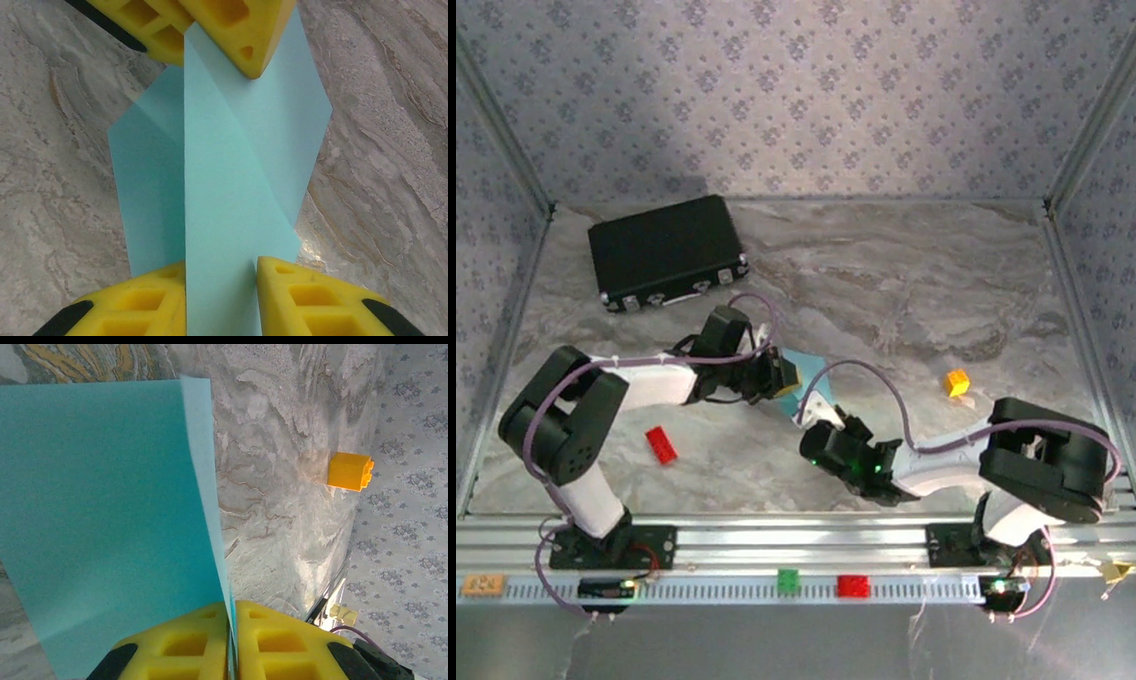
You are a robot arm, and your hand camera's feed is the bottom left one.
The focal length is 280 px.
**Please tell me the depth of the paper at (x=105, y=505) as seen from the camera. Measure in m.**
about 0.097 metres

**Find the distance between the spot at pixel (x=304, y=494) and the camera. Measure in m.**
about 0.278 metres

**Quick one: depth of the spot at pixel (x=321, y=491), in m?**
about 0.324 metres

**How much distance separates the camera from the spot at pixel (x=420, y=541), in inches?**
about 23.3 inches

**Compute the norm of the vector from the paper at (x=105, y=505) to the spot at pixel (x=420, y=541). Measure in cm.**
about 68.0 centimetres

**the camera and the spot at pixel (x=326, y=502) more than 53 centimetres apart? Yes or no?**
no

